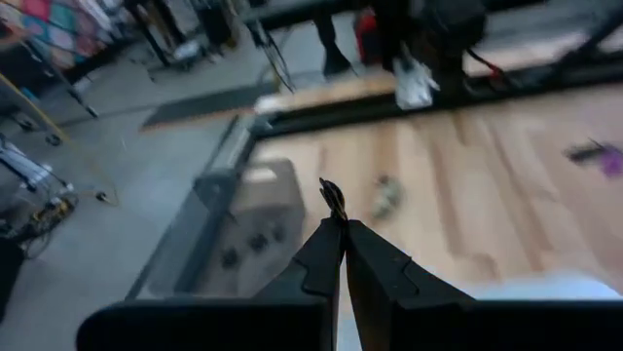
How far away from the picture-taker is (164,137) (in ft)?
9.156

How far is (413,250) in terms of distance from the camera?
360mm

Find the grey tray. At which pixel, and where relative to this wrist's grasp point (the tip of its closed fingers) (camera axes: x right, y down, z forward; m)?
[277, 185], offset (-0.062, -0.009, 0.339)

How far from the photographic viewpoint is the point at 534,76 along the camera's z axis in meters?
0.476

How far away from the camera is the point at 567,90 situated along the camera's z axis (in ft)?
1.551

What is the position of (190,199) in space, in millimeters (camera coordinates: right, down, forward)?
(-177, 30, 448)

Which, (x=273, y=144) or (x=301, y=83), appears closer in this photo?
(x=273, y=144)

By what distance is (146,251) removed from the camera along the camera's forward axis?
70.83 inches

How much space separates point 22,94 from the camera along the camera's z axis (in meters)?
3.186

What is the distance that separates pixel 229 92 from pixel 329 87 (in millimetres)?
2634

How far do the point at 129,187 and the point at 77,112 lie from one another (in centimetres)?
250.7

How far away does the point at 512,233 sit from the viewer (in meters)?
0.339

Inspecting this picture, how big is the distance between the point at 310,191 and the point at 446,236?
8.05 inches

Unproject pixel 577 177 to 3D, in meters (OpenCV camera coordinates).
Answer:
(0.308, -0.001, 0.364)

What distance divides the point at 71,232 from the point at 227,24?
9.370ft

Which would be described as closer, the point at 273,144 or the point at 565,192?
the point at 565,192

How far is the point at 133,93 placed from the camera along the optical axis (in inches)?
155.05

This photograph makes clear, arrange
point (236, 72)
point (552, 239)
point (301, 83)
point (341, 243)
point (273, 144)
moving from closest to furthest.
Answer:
point (341, 243) → point (552, 239) → point (273, 144) → point (301, 83) → point (236, 72)
